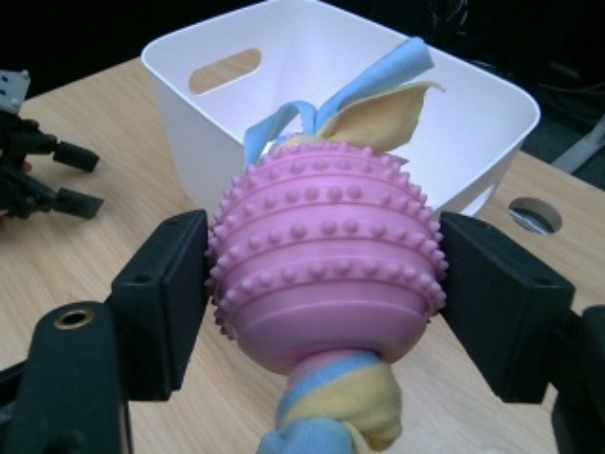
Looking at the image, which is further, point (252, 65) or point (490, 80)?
point (252, 65)

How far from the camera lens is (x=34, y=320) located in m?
0.323

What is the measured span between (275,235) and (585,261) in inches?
15.63

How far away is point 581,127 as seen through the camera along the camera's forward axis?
5.326ft

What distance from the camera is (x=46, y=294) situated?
1.110 feet

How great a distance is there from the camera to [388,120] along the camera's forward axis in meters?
0.102

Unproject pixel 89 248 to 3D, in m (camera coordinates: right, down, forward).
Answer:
(-0.196, 0.020, 0.371)

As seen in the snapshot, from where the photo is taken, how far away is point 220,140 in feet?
0.857

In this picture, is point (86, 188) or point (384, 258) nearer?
point (384, 258)

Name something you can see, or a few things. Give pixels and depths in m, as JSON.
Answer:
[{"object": "pink studded ball", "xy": [324, 271], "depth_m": 0.076}]

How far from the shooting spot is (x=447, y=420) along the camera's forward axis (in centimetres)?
28.4

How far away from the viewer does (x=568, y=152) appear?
146.7cm

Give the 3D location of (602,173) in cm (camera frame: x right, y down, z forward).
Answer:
(103.2, -18.6, 144.2)

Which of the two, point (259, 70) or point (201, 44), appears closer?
point (201, 44)

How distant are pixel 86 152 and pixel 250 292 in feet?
1.349

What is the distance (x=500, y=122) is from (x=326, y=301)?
0.935ft

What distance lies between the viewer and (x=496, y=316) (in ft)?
0.257

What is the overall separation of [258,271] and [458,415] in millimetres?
266
